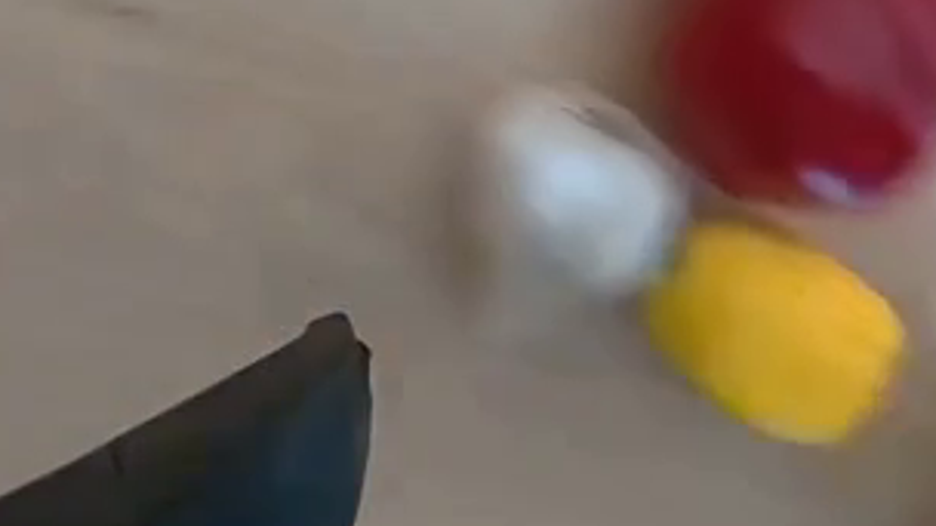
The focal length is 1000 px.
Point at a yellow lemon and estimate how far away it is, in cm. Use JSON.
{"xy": [780, 333], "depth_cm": 22.0}
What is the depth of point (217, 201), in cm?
21.2
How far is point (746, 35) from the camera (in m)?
0.194
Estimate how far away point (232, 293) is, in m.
0.219
